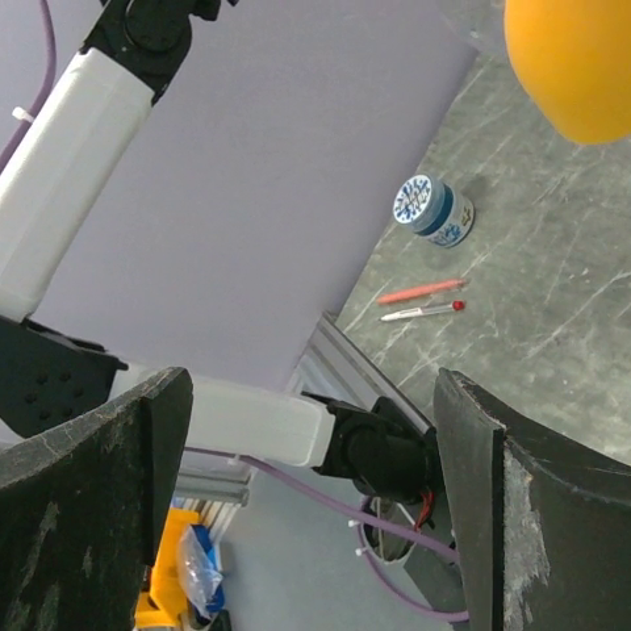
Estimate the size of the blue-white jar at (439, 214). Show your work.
Real span ≈ 9.1 cm
Edge pixels: (401, 189), (468, 233)
Span in the image = sqrt((468 - 401)^2 + (233 - 189)^2) = 80 px
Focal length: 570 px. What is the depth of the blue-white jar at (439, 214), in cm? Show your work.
Distance from the camera = focal length * real span / span in the image = 570 * 9.1 / 80 = 64.8 cm
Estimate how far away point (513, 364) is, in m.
0.550
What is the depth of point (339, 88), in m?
0.695
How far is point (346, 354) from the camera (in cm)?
75.7
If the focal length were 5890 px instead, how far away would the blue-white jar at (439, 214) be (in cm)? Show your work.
Distance from the camera = focal length * real span / span in the image = 5890 * 9.1 / 80 = 670.0 cm
